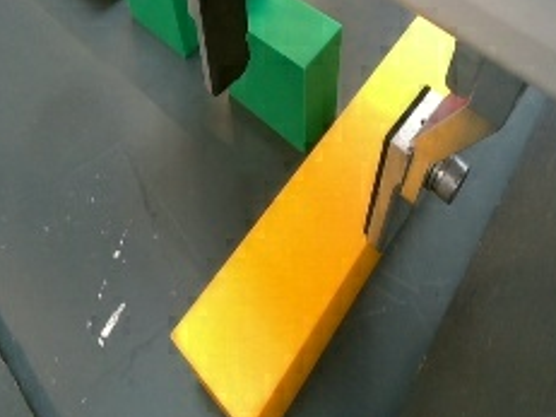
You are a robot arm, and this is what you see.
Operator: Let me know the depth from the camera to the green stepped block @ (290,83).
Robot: 18.4 cm
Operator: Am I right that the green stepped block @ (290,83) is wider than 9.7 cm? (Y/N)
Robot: N
